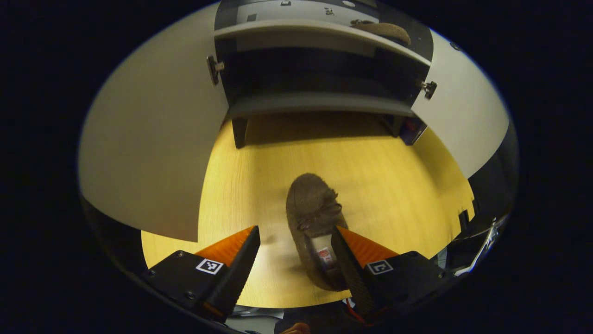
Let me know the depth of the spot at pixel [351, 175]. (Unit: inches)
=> 12.0 inches.
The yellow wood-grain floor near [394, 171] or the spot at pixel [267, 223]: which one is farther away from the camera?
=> The yellow wood-grain floor near [394, 171].
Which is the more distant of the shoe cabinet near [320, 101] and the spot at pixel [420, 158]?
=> The spot at pixel [420, 158].
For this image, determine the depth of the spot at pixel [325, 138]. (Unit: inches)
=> 14.6 inches.
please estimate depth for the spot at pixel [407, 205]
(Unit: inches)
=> 9.9 inches.
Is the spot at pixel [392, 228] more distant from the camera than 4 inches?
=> Yes.
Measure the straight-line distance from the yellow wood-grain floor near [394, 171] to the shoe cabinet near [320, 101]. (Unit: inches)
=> 10.1 inches.
